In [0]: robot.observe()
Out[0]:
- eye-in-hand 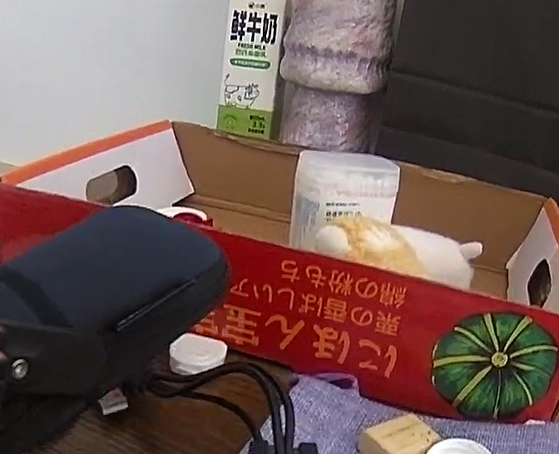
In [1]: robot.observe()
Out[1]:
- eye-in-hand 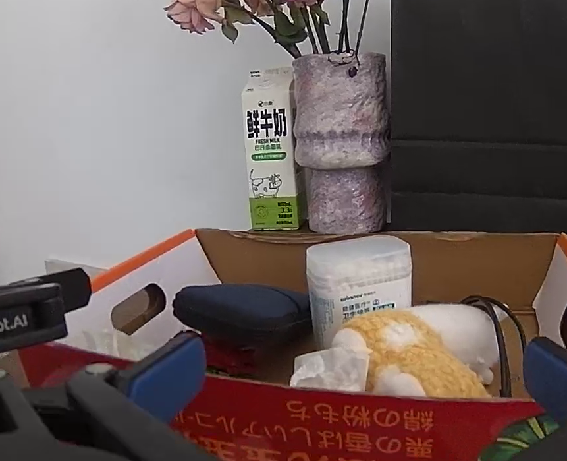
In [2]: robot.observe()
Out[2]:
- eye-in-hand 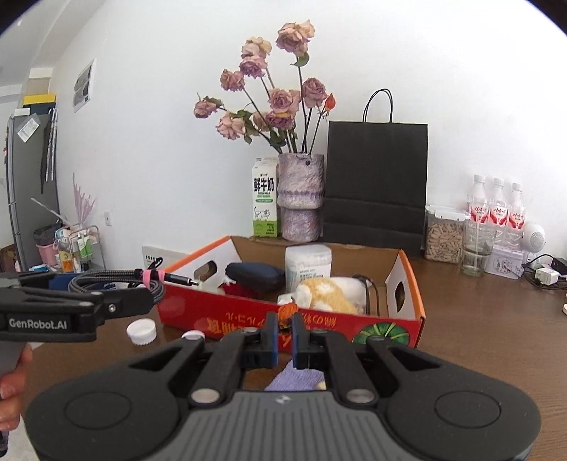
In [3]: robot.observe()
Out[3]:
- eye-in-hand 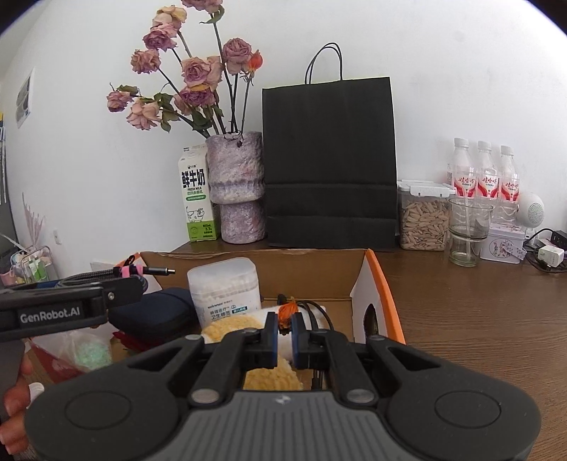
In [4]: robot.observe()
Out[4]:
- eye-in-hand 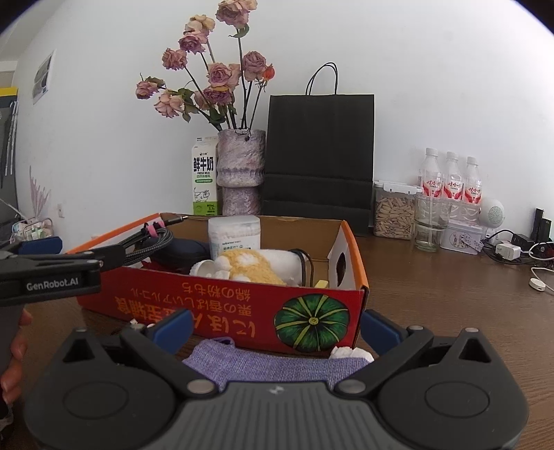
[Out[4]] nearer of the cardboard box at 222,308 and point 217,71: The cardboard box at 222,308.
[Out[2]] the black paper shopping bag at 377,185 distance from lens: 59.5 cm.
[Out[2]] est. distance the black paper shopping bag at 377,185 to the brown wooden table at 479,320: 39.1 cm.
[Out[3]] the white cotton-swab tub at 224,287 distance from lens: 23.7 cm.
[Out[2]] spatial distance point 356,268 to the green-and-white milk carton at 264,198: 39.6 cm.
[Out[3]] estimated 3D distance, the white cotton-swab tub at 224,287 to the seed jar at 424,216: 39.2 cm.
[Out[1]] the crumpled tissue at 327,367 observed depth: 25.4 cm.
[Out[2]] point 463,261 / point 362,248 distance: 29.2 cm.
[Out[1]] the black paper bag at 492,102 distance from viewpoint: 52.1 cm.
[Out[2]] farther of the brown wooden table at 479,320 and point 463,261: Point 463,261.
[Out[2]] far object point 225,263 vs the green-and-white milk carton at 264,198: The green-and-white milk carton at 264,198.
